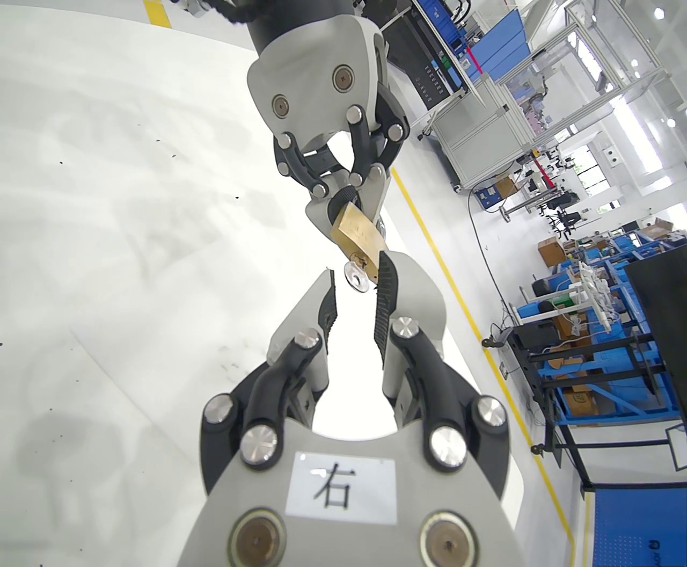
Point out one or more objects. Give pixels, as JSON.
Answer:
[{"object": "key", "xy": [358, 280]}, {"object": "lock", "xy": [360, 233]}]

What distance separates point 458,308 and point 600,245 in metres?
5.026

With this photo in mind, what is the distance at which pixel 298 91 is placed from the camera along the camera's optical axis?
14.0cm

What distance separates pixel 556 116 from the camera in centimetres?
257.3

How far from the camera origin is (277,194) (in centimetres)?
35.9

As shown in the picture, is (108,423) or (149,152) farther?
(149,152)

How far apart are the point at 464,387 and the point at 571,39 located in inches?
154.98

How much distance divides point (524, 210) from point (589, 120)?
275.8cm

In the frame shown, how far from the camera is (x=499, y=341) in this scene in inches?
77.00

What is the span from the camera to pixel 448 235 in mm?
2465

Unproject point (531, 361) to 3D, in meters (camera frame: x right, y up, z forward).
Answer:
(1.484, -0.724, 2.026)

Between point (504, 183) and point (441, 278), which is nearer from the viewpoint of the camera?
point (441, 278)

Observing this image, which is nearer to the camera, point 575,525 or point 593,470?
point 575,525

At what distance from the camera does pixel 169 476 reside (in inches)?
7.39

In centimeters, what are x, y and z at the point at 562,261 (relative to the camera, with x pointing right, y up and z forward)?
(414.9, 19.8, 482.9)

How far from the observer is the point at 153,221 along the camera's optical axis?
248 millimetres

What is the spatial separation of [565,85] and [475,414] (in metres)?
3.833

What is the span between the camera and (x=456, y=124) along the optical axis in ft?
9.583
